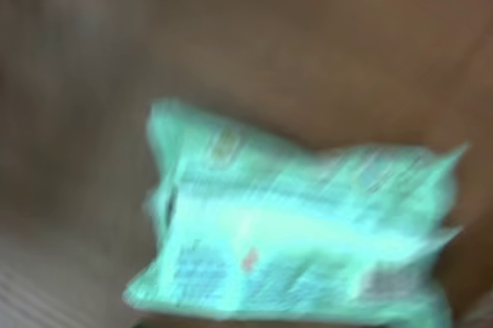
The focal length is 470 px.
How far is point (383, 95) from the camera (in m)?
0.207
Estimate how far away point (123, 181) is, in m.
0.210
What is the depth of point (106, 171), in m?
0.210
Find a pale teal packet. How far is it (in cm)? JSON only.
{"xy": [303, 235], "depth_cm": 17.5}
